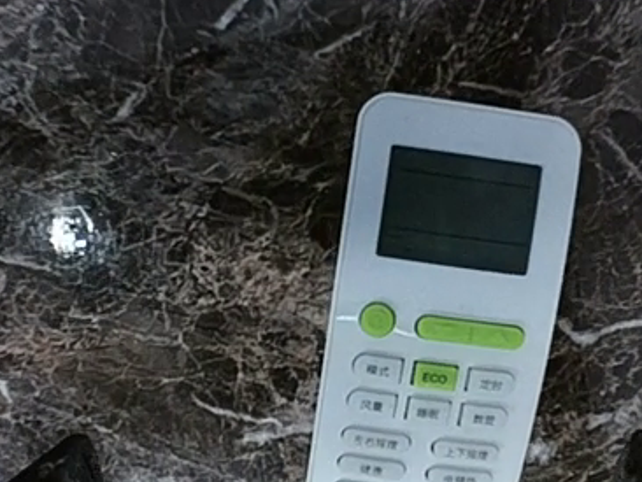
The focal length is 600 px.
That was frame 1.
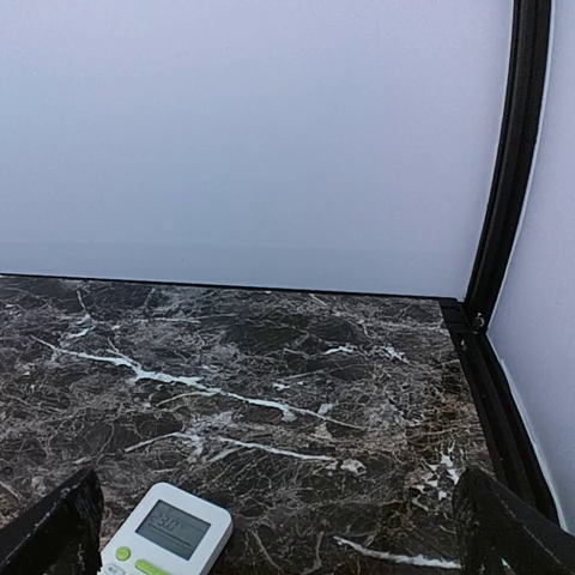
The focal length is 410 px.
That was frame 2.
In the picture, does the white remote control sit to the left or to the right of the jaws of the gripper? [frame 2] Left
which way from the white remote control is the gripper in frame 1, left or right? Left
